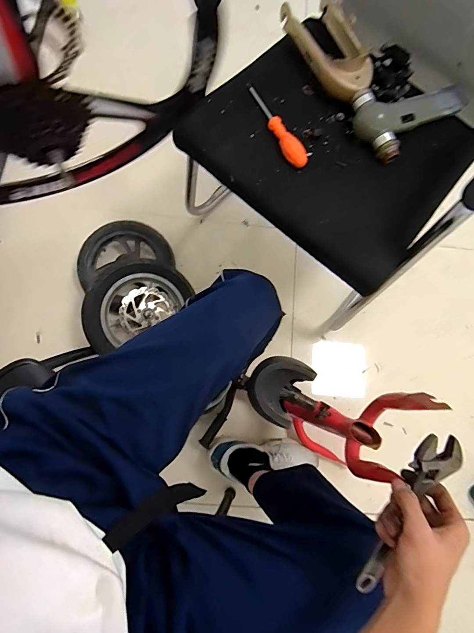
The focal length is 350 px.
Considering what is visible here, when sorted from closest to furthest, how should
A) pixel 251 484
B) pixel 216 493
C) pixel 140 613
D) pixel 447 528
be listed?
1. pixel 447 528
2. pixel 140 613
3. pixel 251 484
4. pixel 216 493

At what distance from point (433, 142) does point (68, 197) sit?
93.5 centimetres

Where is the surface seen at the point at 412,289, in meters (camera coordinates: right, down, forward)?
(0.535, -0.081, 1.048)

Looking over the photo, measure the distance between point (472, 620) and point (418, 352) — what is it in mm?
699

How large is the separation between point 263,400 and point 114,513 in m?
0.242

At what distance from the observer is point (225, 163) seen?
629 mm

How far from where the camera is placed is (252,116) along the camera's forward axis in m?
0.638

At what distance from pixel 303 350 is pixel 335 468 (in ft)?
1.061

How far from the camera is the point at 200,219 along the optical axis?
3.584 ft

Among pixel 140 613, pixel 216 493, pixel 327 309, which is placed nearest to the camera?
pixel 140 613

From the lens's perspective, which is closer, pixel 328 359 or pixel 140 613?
pixel 140 613

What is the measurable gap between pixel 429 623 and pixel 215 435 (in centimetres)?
65.5

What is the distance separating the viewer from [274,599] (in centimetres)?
43.6

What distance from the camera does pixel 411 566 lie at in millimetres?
319

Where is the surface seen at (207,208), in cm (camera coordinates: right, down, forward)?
(-9.1, -33.6, 108.9)

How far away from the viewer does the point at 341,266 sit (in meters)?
0.613

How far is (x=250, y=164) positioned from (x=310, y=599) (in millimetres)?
647

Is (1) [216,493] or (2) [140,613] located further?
(1) [216,493]

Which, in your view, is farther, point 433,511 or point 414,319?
point 414,319

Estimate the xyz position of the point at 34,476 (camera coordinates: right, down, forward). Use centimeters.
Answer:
(-22.3, 17.7, 40.1)

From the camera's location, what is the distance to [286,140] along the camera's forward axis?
62.0cm

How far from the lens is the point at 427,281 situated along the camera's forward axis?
105.6 centimetres

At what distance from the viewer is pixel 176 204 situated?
1.076m
